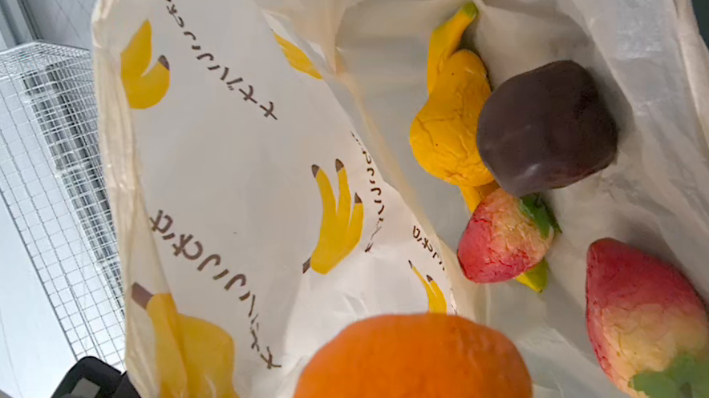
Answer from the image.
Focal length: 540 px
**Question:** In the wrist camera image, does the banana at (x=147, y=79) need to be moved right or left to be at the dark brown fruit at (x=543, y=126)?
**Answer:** Right.

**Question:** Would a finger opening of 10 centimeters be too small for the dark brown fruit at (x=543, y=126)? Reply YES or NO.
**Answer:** NO.

